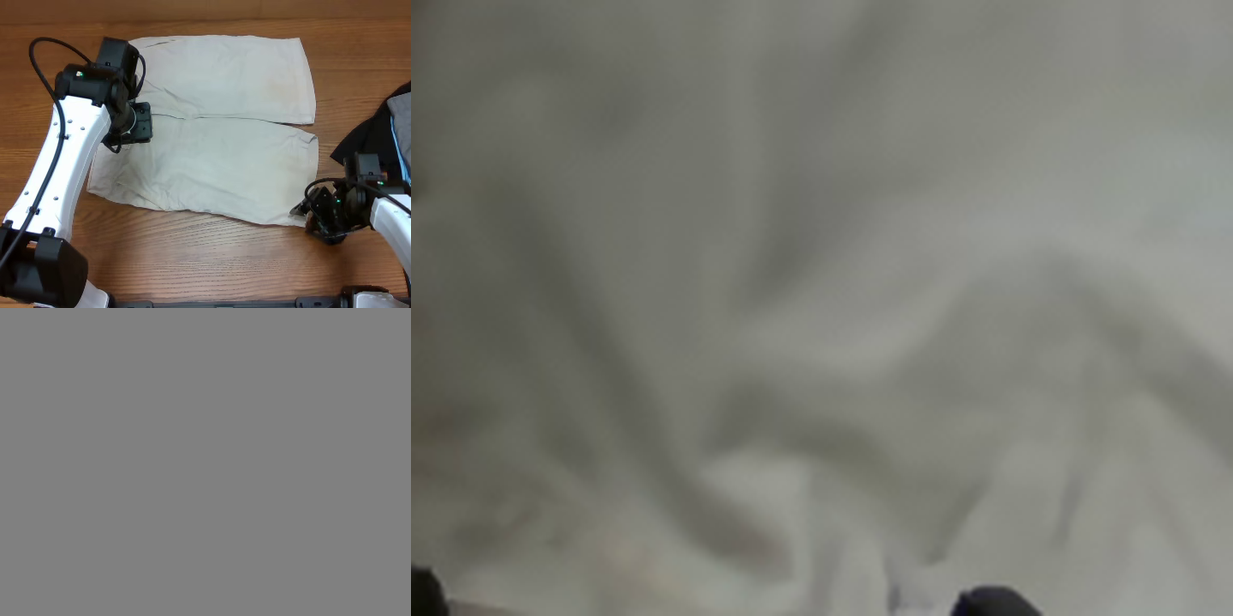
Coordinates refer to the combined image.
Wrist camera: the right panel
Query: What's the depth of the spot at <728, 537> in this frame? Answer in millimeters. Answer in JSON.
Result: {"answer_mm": 259}
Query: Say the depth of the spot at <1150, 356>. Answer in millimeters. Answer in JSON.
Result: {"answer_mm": 262}
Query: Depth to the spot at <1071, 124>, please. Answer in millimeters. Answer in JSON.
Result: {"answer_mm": 248}
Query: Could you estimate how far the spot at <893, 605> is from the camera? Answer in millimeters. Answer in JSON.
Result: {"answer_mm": 270}
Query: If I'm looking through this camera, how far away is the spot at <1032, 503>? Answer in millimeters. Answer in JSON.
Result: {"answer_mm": 265}
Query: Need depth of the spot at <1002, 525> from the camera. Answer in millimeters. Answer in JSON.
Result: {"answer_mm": 265}
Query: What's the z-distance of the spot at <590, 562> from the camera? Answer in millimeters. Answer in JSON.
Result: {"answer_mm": 263}
